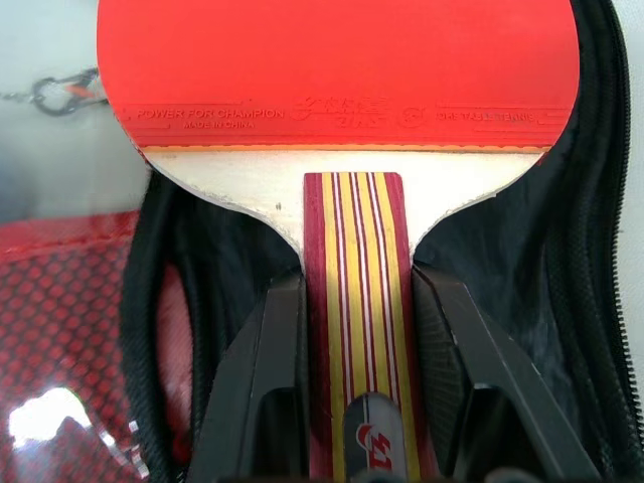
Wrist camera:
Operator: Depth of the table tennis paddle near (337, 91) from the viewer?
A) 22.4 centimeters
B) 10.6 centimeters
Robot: B)
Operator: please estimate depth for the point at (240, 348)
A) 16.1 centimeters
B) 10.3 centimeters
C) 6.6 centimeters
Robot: C)
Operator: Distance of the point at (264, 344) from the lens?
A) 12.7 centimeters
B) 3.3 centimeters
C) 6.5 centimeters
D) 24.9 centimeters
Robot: C)
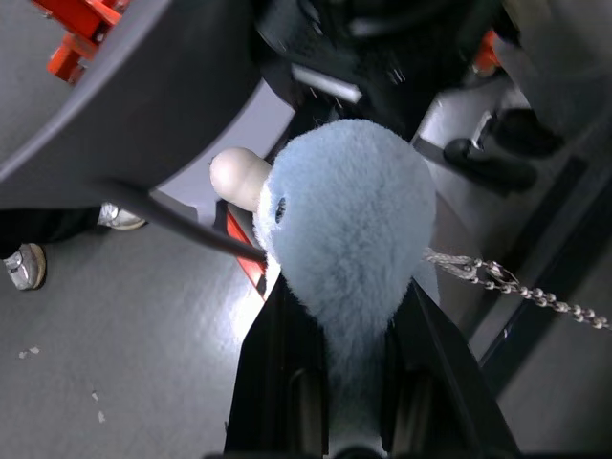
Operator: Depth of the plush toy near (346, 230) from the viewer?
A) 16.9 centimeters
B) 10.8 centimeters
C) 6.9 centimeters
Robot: C)
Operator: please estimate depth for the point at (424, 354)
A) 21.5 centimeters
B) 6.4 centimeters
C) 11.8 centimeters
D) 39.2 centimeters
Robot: B)
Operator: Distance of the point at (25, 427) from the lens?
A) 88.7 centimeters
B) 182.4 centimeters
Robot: A)
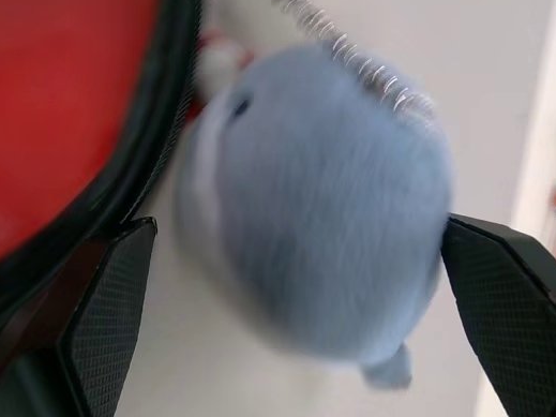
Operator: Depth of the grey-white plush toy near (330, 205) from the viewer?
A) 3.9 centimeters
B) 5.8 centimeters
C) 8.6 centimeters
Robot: C)
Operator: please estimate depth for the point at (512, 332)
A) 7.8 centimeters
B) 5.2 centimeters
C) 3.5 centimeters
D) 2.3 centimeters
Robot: A)
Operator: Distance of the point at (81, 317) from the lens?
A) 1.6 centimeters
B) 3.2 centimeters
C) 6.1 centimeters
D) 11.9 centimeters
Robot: C)
